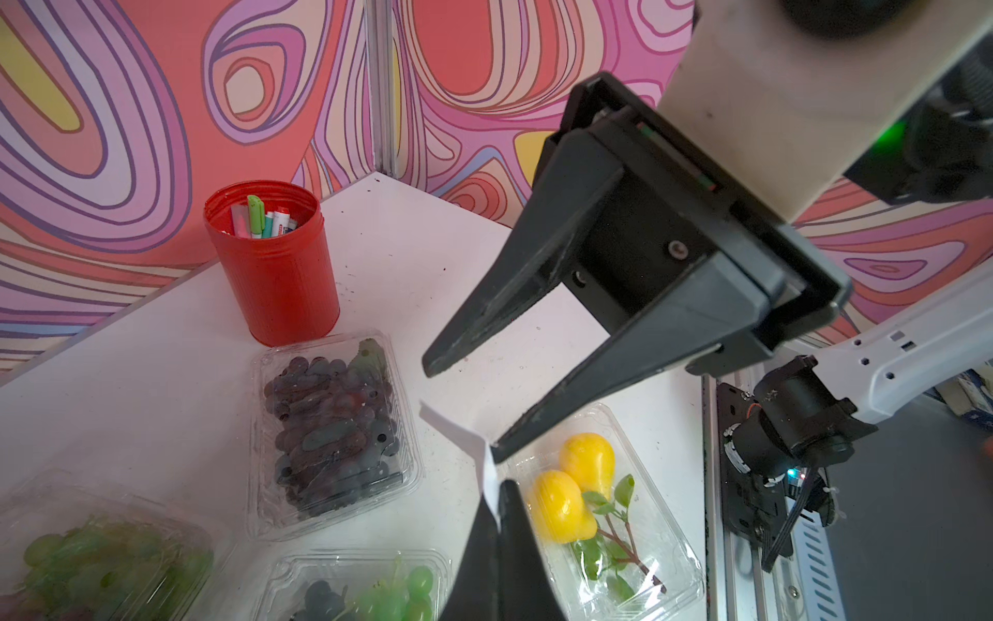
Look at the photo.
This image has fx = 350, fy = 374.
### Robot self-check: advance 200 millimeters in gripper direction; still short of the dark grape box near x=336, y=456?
no

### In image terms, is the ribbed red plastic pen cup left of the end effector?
yes

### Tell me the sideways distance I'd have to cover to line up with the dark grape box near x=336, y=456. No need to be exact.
138 millimeters left

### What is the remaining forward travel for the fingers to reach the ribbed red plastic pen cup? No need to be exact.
278 millimeters

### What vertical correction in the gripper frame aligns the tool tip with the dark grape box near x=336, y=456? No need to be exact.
152 millimeters down

